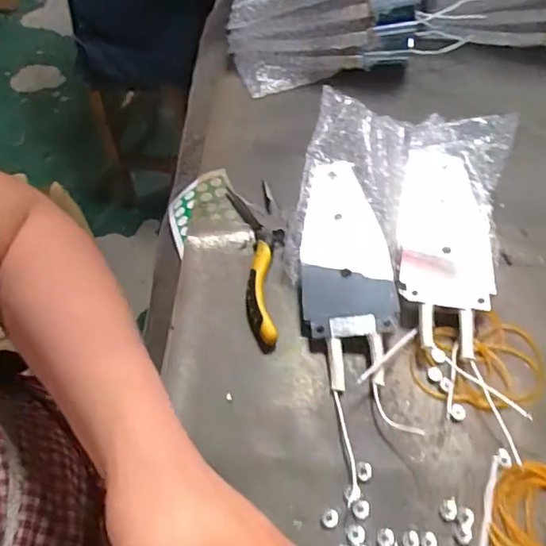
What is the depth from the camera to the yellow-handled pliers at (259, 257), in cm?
40.4
